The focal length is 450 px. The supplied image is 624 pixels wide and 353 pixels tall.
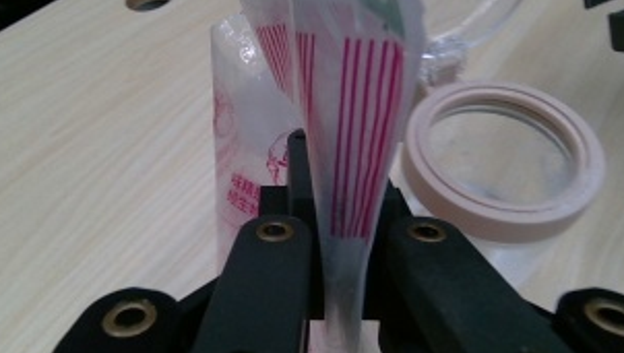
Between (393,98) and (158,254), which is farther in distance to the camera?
(158,254)

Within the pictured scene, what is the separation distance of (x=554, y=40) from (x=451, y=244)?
0.37 meters

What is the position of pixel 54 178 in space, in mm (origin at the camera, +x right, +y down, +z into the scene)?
(-180, 2, 304)

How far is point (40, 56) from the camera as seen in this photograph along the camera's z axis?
387 mm

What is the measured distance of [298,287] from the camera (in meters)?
0.06

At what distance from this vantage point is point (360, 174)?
0.07 meters

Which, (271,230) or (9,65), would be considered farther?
(9,65)

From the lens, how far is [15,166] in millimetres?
312

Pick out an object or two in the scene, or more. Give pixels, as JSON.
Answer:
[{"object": "pouch", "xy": [344, 102]}]

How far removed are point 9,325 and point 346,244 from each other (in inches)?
9.89

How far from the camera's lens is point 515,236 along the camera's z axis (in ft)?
0.57

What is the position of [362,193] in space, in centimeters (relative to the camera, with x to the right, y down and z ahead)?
(0.8, 0.3, 7.4)

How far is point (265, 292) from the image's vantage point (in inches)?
2.49

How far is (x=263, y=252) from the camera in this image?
0.07m

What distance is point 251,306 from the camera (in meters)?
0.06

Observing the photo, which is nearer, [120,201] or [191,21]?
[120,201]

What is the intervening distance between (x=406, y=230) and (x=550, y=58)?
0.35m
